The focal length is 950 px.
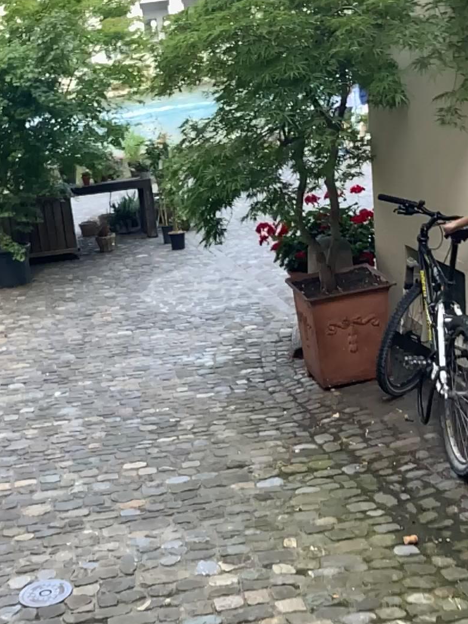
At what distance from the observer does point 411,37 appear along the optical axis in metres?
4.34

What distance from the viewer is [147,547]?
12.0 feet

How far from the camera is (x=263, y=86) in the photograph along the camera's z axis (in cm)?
455

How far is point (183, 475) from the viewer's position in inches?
171

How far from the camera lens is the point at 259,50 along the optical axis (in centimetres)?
449

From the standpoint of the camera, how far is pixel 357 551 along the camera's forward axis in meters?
3.46

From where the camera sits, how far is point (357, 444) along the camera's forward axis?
14.9ft

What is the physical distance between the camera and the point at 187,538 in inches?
146
